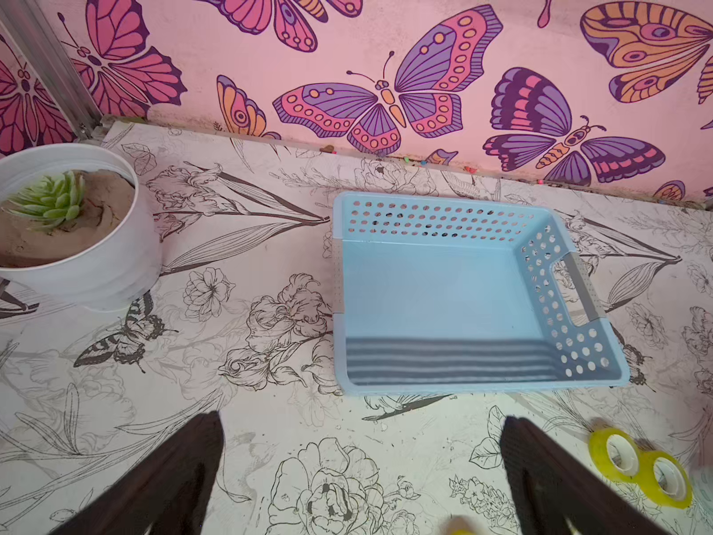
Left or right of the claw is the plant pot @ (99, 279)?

left

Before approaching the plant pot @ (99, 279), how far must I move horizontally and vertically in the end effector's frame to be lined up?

9.1 in left / 1.7 in down

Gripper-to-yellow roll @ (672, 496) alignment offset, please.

12.9 in right / 10.3 in down

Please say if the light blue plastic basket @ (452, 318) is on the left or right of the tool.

right

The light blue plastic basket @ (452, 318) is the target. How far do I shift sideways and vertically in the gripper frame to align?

4.5 in right / 5.7 in down

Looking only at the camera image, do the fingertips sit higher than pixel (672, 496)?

yes

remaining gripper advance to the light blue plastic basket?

approximately 9.8 in

